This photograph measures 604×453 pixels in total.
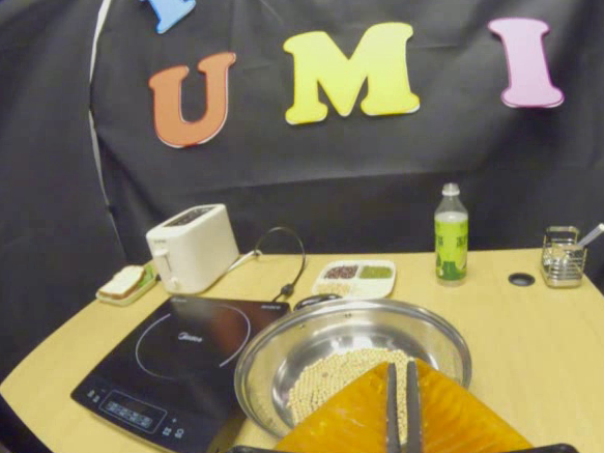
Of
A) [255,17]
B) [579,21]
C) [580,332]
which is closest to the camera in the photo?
[580,332]

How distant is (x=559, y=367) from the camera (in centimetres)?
30.7

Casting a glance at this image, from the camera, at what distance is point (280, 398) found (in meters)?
0.39

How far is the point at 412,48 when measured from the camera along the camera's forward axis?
2.377 feet

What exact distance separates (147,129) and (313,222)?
649mm

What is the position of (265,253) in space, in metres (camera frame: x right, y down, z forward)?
(-0.113, 0.091, 1.015)

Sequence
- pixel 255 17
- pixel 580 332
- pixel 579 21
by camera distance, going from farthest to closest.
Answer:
pixel 255 17
pixel 579 21
pixel 580 332

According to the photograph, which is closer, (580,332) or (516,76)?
(580,332)

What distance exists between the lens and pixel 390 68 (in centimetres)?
76.3

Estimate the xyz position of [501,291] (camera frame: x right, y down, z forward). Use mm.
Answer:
(360, 138, 523)

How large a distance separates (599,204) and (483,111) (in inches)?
17.20

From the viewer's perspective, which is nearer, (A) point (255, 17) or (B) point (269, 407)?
(B) point (269, 407)

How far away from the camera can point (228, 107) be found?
92.4 centimetres

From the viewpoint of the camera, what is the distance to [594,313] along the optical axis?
37.6 centimetres

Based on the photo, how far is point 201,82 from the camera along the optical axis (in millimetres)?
912

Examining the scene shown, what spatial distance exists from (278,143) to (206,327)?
603mm

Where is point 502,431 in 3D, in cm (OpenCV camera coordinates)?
(5.6, 7.4, 7.1)

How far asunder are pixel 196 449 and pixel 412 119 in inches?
34.17

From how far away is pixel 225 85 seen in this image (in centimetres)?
90.6

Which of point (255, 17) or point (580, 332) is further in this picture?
point (255, 17)

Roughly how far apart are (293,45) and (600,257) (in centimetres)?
112.5

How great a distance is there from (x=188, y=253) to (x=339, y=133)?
0.51 meters

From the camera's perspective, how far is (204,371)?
1.343ft
